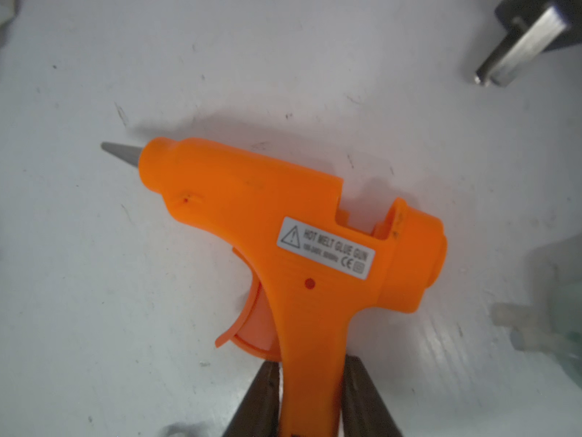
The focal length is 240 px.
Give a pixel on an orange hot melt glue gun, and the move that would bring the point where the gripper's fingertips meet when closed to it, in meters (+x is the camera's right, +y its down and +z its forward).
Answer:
[287, 227], offset (-0.006, -0.051, -0.013)

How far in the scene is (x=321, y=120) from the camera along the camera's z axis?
0.298 feet

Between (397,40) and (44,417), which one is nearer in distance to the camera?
(397,40)

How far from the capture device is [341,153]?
9.0 centimetres

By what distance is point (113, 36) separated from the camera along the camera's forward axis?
106 millimetres

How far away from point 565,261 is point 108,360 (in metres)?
0.189

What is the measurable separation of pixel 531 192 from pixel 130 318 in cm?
16.4

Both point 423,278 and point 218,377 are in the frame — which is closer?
point 423,278

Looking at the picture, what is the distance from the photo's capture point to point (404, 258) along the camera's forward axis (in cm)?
7.4

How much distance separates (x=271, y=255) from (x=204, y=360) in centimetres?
6.1

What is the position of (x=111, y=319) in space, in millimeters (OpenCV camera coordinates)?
(-85, 44, 113)

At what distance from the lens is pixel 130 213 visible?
0.356 feet

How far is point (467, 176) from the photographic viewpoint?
3.28 inches

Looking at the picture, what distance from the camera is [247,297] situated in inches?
3.57

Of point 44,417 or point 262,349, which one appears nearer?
point 262,349

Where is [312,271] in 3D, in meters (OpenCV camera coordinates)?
(0.007, 0.016, 0.077)

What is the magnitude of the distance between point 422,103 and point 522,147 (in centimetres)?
3.4

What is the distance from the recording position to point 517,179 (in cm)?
8.1
